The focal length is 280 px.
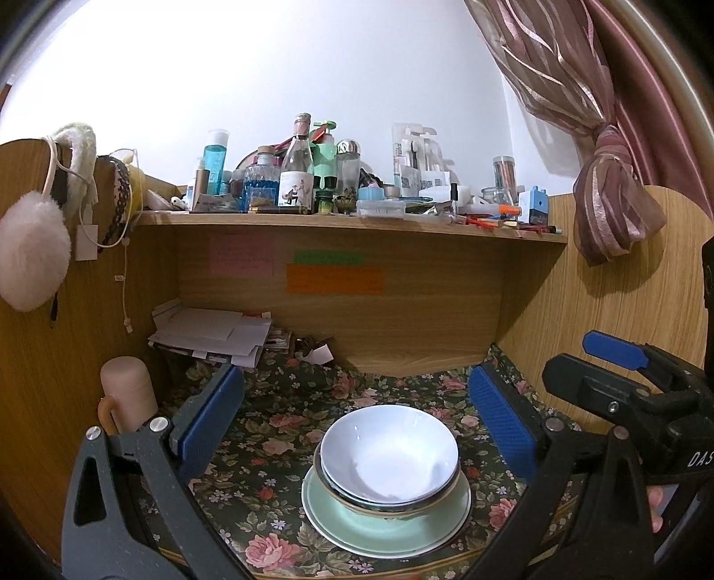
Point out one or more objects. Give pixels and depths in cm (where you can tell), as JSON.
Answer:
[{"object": "tied curtain", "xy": [612, 196]}, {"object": "pale green plate", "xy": [388, 531]}, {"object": "shelf", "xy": [335, 221], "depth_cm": 34.8}, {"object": "white bowl", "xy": [388, 451], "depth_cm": 28.9}, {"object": "flowered tablecloth", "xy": [268, 446], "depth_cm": 35.1}, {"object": "pink mug", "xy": [127, 393]}]

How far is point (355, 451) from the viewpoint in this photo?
28.2cm

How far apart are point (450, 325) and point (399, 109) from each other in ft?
1.773

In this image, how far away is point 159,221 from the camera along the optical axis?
0.313m

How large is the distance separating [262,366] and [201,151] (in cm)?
49.5

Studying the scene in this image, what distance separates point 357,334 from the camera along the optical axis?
23.87 inches

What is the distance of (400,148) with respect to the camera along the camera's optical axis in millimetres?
511

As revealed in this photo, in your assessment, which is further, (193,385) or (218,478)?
(193,385)

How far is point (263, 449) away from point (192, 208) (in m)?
0.373

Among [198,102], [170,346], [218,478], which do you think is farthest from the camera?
[198,102]

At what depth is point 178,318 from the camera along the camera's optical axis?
46.2 cm

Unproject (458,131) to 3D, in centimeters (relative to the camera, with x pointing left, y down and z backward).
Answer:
(-25.4, -39.0, -57.5)

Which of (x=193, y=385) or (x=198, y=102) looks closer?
(x=193, y=385)

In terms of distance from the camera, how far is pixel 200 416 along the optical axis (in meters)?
0.069

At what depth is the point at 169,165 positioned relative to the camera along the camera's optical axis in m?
0.493

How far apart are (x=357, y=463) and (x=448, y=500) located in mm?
119

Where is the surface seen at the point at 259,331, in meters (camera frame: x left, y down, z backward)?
(0.173, 0.079, -0.462)

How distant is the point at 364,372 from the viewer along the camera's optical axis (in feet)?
2.037
